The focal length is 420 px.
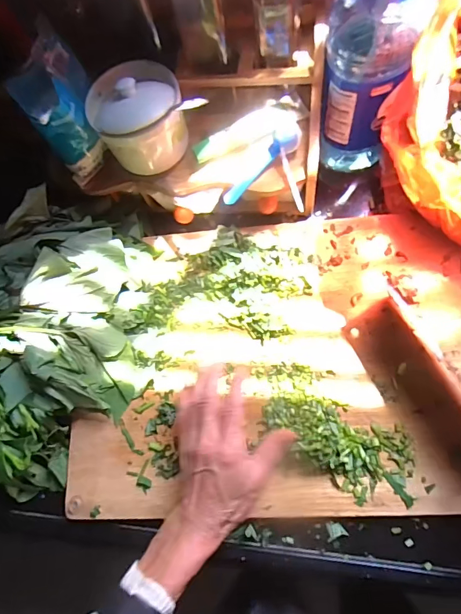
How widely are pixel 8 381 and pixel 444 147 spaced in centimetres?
50.8

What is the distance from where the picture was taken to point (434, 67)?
32.5 centimetres

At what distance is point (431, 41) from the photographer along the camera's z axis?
1.071ft

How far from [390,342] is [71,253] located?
0.361m

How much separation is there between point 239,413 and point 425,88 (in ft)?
0.995

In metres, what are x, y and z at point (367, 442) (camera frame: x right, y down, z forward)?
(0.139, 0.137, 0.424)

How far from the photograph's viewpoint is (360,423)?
43.9cm

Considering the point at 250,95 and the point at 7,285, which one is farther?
the point at 250,95

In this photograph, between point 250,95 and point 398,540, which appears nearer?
point 398,540

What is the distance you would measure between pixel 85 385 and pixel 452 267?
16.88 inches

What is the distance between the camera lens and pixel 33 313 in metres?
0.446

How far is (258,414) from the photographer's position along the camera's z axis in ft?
1.479

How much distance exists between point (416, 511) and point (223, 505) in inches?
7.69

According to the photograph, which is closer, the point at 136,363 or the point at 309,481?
the point at 309,481

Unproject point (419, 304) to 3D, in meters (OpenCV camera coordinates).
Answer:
(0.211, -0.002, 0.465)

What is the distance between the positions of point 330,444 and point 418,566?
0.143 metres

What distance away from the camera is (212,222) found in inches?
21.62

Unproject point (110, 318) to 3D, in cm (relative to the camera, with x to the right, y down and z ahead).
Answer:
(-13.8, 1.3, 47.7)

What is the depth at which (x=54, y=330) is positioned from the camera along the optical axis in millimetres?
446

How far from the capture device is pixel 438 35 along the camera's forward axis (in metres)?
0.328

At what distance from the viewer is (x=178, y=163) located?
500 millimetres
